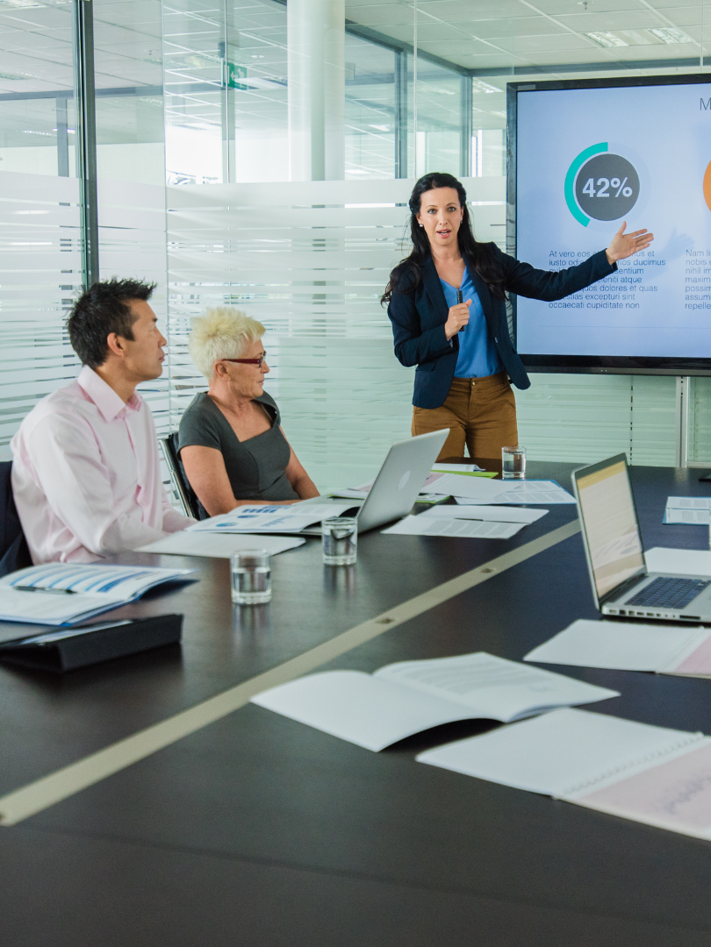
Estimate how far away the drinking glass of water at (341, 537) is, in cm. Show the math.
Endpoints: (339, 516), (339, 565)
Physical size: about 9.9 cm
Size in pixels = 565 - 516 = 49 px
Focal length: about 1300 px
Distance = focal length * physical size / size in pixels = 1300 * 9.9 / 49 = 262.7 cm
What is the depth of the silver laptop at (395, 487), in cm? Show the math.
Endpoints: (446, 429), (356, 530)
Physical size: about 32.2 cm
Size in pixels = sqrt((446 - 356)^2 + (530 - 429)^2) = 135 px
Distance = focal length * physical size / size in pixels = 1300 * 32.2 / 135 = 310.1 cm
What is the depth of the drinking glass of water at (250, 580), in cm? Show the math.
Endpoints: (250, 549), (250, 604)
Physical size: about 9.7 cm
Size in pixels = 604 - 549 = 55 px
Distance = focal length * physical size / size in pixels = 1300 * 9.7 / 55 = 229.3 cm
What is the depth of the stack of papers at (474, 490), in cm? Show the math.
Endpoints: (424, 483), (504, 493)
Physical size: about 22.9 cm
Size in pixels = sqrt((504 - 424)^2 + (493 - 483)^2) = 81 px
Distance = focal length * physical size / size in pixels = 1300 * 22.9 / 81 = 367.5 cm
